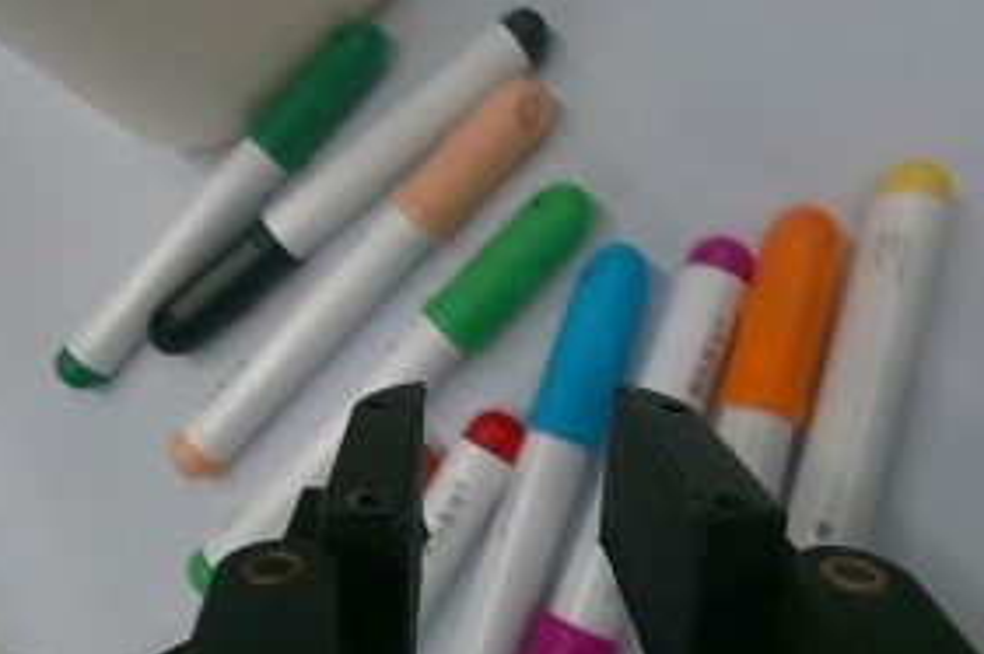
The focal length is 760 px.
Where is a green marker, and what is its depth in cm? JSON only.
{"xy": [334, 82], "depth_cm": 21.2}
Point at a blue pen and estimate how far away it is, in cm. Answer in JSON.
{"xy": [604, 313], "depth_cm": 16.7}
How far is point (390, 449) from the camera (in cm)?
8.7
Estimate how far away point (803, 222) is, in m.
0.159
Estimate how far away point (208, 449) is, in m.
0.199
